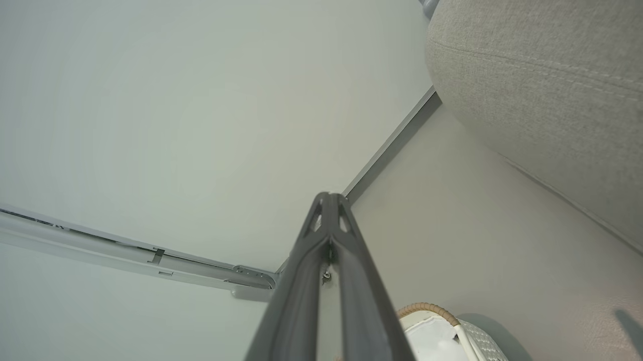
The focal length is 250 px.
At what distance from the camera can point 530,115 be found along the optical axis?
202mm

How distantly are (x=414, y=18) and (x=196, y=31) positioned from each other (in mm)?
460

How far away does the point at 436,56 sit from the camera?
30.3 centimetres

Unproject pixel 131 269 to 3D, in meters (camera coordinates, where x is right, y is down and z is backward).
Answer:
(-0.510, 0.241, -0.644)

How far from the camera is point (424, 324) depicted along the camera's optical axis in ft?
1.25

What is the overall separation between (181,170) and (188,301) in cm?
36.2

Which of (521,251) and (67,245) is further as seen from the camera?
(67,245)

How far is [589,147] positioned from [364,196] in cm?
65.5

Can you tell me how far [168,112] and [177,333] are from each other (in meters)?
0.54

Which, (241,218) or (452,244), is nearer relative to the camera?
(452,244)

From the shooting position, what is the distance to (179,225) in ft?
2.41

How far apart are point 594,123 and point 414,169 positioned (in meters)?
0.53

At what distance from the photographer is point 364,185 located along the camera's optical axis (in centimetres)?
83.6

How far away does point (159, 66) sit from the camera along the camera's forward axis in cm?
49.2

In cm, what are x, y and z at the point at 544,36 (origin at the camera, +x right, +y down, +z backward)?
(16.4, -10.5, -17.2)

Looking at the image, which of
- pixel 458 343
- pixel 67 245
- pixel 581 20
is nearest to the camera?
pixel 581 20

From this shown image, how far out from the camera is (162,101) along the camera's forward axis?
0.53 meters

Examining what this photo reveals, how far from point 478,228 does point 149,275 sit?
0.82m

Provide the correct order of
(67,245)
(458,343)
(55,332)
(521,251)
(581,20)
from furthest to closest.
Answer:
1. (67,245)
2. (55,332)
3. (521,251)
4. (458,343)
5. (581,20)

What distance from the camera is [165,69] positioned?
49.9 centimetres

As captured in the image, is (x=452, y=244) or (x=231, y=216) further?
(x=231, y=216)

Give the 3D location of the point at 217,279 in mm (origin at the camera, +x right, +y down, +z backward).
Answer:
(-325, 314, -767)

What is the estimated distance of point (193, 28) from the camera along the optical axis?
1.541 feet
